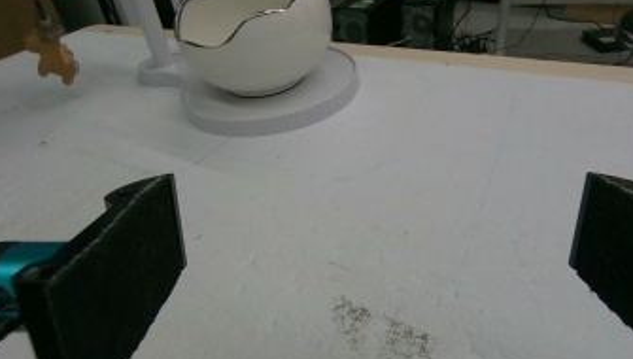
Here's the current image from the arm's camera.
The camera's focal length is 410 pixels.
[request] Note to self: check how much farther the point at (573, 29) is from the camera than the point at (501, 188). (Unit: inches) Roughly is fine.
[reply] 71
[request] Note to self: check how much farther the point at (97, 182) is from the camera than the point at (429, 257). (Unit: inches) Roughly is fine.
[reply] 4
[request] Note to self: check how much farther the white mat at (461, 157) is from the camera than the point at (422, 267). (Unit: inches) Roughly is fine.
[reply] 3
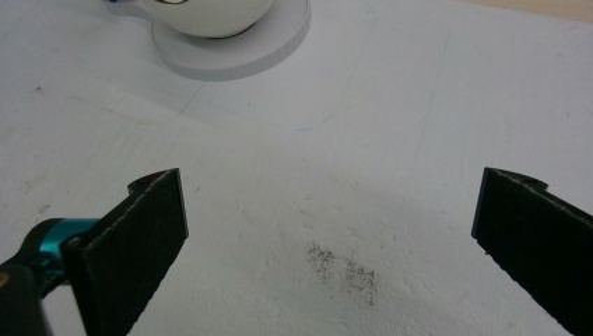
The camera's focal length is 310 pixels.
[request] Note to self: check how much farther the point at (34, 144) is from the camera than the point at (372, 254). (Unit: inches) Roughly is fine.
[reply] 3
